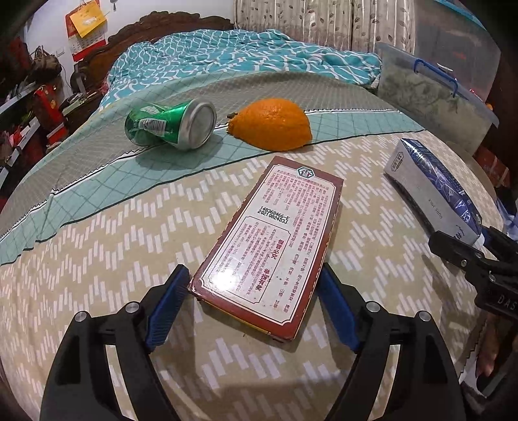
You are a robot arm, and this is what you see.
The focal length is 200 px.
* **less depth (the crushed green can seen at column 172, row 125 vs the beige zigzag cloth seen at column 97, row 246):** the beige zigzag cloth
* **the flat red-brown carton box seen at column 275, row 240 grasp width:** 5.8 cm
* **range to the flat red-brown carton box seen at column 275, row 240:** 10.9 cm
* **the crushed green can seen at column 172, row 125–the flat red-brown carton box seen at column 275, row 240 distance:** 13.8 cm
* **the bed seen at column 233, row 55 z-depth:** 73.3 cm
